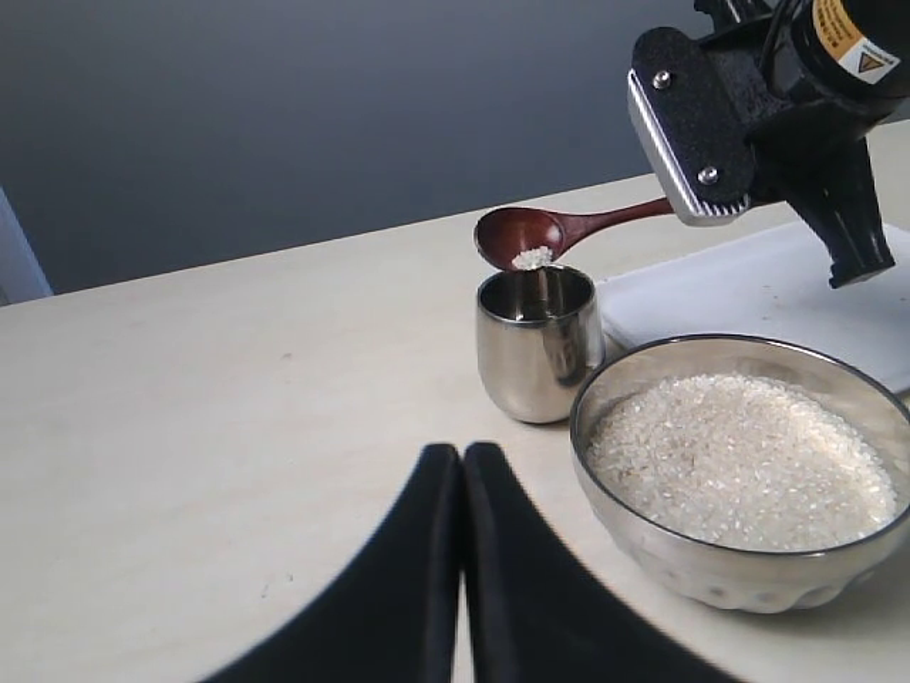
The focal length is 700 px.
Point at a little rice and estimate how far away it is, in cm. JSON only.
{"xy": [532, 258], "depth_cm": 43.9}
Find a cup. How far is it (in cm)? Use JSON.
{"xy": [538, 347], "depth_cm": 39.4}
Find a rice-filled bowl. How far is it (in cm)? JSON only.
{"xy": [670, 554], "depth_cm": 27.7}
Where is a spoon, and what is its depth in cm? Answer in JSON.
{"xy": [548, 231], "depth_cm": 45.1}
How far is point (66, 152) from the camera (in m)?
0.92
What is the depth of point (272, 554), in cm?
37.0
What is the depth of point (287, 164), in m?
0.97
